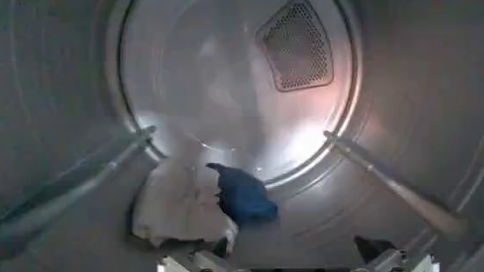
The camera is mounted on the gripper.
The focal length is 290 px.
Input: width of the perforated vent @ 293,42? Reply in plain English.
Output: The perforated vent @ 293,42 is roughly 14 millimetres across.
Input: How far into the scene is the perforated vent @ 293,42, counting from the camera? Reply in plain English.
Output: Along the camera's viewing axis, the perforated vent @ 293,42 is 65 millimetres out.
